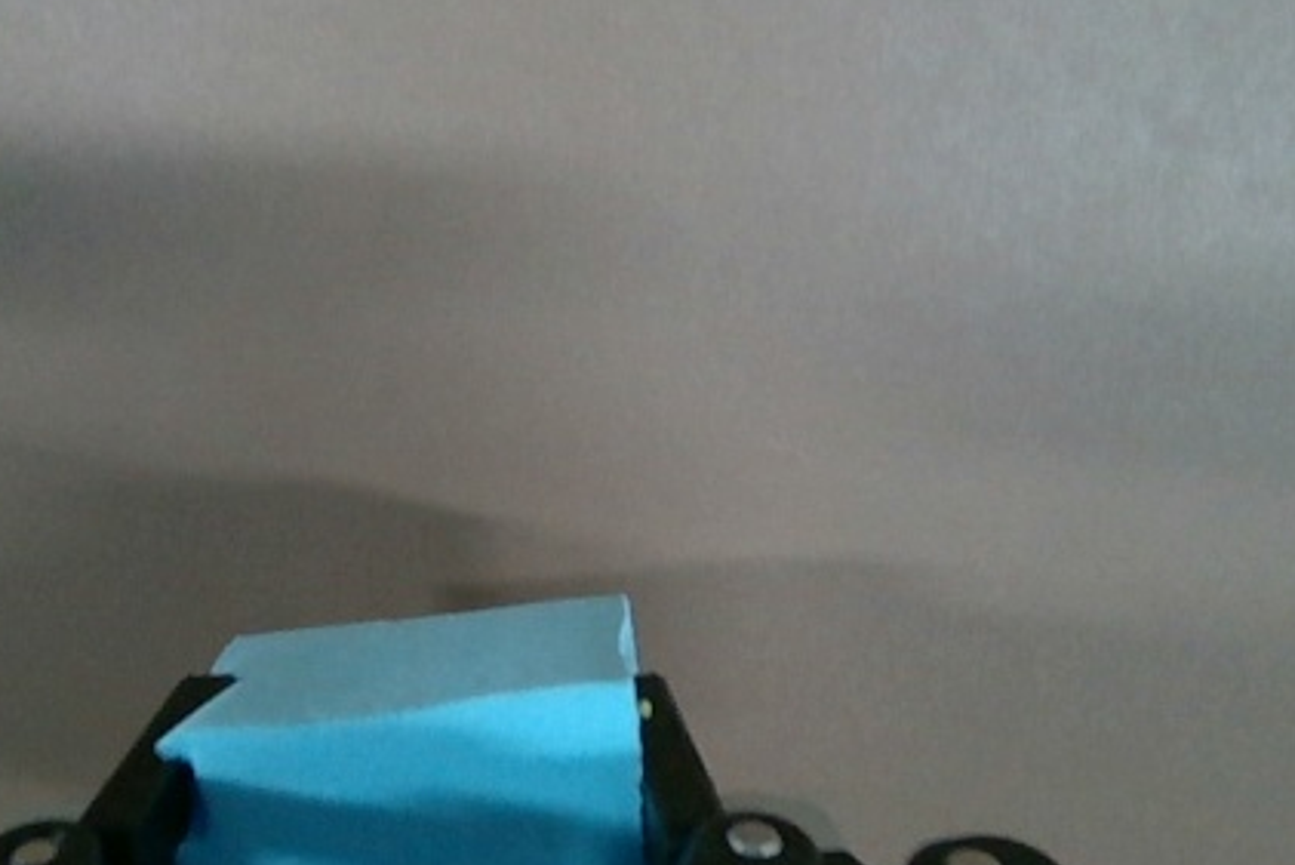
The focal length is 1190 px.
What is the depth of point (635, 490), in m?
0.23
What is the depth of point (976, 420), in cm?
21.6
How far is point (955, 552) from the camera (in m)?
0.22
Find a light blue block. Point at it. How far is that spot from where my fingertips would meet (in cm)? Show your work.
Where the fingertips would meet: at (424, 721), depth ~ 16.4 cm
Light blue block: at (410, 844), depth ~ 13.1 cm
Ahead = object depth - fingertip depth = 13.1 - 16.4 = -3.3 cm
Right of the fingertips ~ 0.1 cm
Down from the fingertips ~ 0.2 cm
Straight-line distance = sqrt(ahead**2 + right**2 + down**2) = sqrt((-3.3)**2 + 0.1**2 + 0.2**2) = 3.3 cm
